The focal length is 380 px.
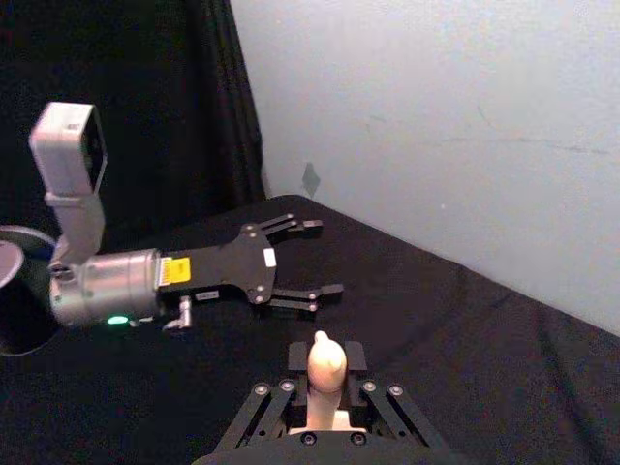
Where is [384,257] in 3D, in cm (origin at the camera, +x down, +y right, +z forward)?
(3.5, 11.0, 55.4)

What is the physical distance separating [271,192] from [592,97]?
723 millimetres

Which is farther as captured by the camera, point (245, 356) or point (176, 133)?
point (176, 133)

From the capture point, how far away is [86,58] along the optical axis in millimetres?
744

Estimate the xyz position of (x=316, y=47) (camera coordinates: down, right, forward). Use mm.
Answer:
(-303, 14, 621)

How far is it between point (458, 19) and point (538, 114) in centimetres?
13.3

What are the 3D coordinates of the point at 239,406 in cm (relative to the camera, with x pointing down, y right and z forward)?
(15.9, -6.2, 34.7)

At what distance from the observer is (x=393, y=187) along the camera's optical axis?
0.58 meters

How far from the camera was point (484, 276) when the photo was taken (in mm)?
489

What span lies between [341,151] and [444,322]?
1.165 ft

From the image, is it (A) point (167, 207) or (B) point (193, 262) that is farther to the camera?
(A) point (167, 207)

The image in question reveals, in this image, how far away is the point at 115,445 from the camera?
1.055 ft

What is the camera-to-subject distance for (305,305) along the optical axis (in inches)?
11.67

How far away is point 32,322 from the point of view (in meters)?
0.29

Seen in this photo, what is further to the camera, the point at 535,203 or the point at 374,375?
the point at 535,203

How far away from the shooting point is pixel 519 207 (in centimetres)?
41.9

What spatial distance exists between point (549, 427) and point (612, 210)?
0.657ft

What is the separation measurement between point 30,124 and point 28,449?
2.089 ft

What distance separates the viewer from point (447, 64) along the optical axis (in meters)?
0.43

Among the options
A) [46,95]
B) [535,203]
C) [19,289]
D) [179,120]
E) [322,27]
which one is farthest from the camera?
[179,120]

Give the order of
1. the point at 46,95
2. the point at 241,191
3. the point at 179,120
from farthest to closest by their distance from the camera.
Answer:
the point at 241,191 → the point at 179,120 → the point at 46,95

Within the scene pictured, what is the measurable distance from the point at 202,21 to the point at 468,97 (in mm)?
625

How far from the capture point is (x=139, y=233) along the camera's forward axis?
90.0cm
